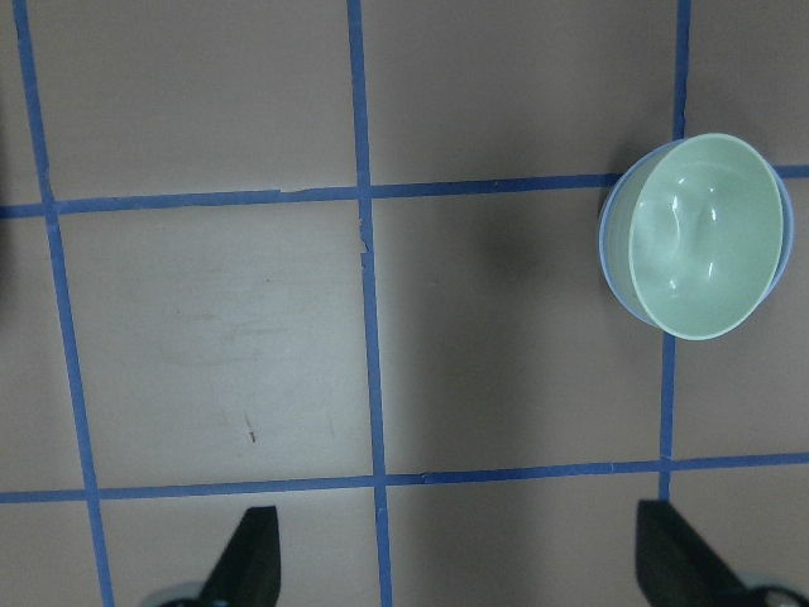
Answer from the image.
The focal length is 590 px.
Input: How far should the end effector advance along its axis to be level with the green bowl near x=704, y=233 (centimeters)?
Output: 29.4
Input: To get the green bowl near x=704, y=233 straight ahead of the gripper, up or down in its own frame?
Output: up
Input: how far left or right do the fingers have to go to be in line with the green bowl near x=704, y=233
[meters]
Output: right by 0.209
